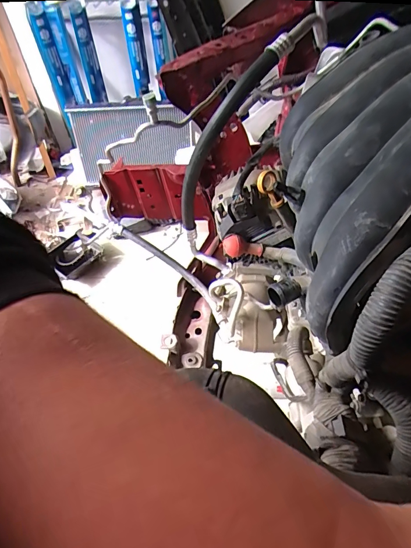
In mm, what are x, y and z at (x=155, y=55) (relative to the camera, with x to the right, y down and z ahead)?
(-262, -1149, 2017)

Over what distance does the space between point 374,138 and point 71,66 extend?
183.3cm

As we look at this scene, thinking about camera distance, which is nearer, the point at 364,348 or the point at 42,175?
the point at 364,348

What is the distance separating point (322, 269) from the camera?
30.5cm

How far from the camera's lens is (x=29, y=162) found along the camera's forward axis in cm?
205.6

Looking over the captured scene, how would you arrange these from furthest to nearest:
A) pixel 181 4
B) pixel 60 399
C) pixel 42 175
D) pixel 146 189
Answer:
pixel 42 175 → pixel 181 4 → pixel 146 189 → pixel 60 399

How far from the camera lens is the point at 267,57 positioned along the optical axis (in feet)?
1.688

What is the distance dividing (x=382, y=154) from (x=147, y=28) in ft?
6.521

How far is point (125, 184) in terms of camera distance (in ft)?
2.638

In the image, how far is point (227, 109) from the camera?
531mm

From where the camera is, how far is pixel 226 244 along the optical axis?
0.560 m

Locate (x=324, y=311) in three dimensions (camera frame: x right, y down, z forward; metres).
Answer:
(0.094, 0.030, 0.304)

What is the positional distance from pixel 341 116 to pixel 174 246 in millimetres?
1543

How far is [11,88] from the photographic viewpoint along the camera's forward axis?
1863 millimetres

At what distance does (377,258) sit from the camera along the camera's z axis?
0.284 m

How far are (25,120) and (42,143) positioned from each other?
0.621ft

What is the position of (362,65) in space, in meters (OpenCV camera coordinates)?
(0.180, -0.238, 0.438)

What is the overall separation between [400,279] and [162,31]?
195.9 cm

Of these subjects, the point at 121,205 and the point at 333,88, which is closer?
the point at 333,88

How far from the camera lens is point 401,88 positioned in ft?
1.236

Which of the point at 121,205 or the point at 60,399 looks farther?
the point at 121,205

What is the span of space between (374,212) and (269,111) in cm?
64.0

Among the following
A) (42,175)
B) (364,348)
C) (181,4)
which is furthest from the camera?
(42,175)
